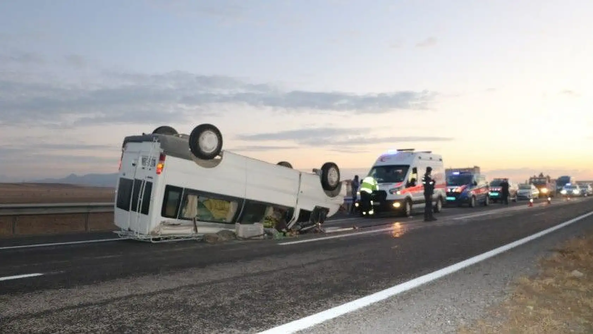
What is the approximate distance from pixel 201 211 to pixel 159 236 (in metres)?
1.12

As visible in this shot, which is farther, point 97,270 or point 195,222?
point 195,222

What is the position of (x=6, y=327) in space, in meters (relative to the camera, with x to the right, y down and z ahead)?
(-2.49, 1.37, 4.21)

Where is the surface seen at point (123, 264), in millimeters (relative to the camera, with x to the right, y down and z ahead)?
(-2663, 1496, 7551)

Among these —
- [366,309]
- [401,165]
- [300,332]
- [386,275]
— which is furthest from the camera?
[401,165]

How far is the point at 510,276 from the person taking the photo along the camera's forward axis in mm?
7082

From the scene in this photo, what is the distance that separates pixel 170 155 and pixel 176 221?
140cm

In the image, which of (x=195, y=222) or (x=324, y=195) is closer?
(x=195, y=222)

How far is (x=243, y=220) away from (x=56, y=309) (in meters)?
6.82

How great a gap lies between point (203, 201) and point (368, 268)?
4.59m

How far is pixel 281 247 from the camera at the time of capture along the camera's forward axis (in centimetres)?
981

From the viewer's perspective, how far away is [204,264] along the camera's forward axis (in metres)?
7.64

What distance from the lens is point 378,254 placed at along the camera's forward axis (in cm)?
900

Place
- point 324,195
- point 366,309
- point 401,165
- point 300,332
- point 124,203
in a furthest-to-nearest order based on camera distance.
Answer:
point 401,165 → point 324,195 → point 124,203 → point 366,309 → point 300,332

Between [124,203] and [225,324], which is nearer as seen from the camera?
[225,324]

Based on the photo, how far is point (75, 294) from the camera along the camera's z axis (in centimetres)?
546

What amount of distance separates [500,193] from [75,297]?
34.4 metres

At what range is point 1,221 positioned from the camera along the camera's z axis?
1756 cm

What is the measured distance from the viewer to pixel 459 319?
475cm

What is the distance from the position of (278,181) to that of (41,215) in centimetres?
871

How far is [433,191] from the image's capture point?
18.3 meters

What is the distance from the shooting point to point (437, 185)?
23281 millimetres

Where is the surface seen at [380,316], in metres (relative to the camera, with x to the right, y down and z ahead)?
(0.82, 1.46, 4.81)
